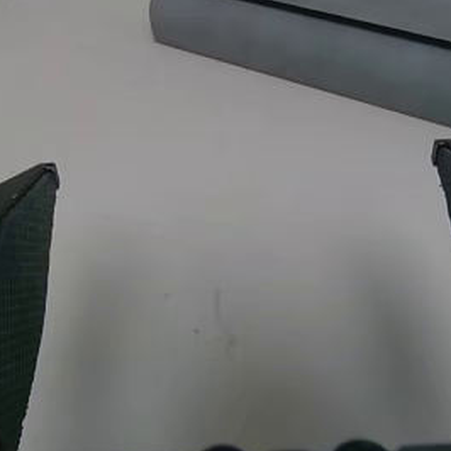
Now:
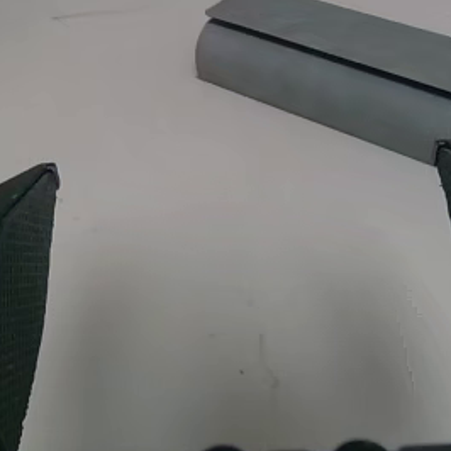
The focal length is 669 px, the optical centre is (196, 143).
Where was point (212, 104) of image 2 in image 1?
[170, 66]
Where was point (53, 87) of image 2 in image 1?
[7, 61]
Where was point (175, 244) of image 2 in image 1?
[130, 208]
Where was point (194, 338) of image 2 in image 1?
[148, 301]
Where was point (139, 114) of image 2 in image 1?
[95, 82]
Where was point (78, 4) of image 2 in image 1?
out of view
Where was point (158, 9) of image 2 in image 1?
out of view
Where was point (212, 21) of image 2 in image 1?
out of view
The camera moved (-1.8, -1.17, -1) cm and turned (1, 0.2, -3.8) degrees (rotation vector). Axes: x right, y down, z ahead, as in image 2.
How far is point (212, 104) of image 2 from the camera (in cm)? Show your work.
In image 1: (170, 66)
Lens distortion: small
Corrected for the turn = (170, 66) rotated by (-1, -0.2, 3.8) degrees = (172, 76)
Disparity in x = 172 - 212 = -40 px
Pixels from centre = 172 - 196 = -24 px
Depth = (focal length * move right - pixels from centre * move ahead) / disparity = (669 * (-1.8) - (-24) * (-1)) / (-40) = (-1204.2 - 24) / (-40) = -1228.2 / (-40) = 30.7 cm
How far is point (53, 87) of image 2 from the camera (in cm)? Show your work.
In image 1: (7, 61)
Lens distortion: small
Corrected for the turn = (7, 61) rotated by (-1, -0.2, 3.8) degrees = (10, 60)
Disparity in x = 10 - 53 = -43 px
Pixels from centre = 10 - 196 = -186 px
Depth = (focal length * move right - pixels from centre * move ahead) / disparity = (669 * (-1.8) - (-186) * (-1)) / (-43) = (-1204.2 - 186) / (-43) = -1390.2 / (-43) = 32.3 cm
